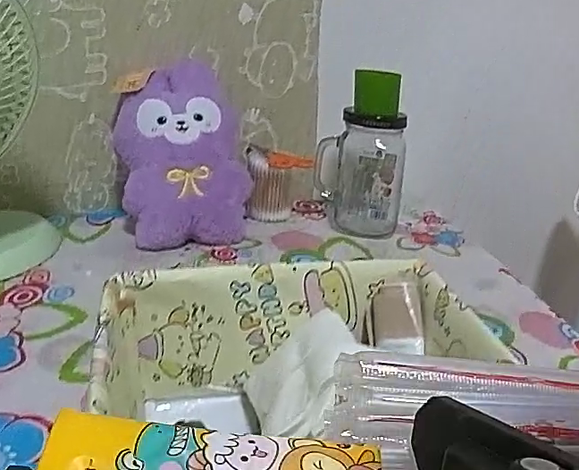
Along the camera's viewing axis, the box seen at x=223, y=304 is 0.308 meters out.
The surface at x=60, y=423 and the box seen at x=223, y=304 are 0.209 meters apart.
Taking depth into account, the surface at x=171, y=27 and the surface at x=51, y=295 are 0.350 meters apart.
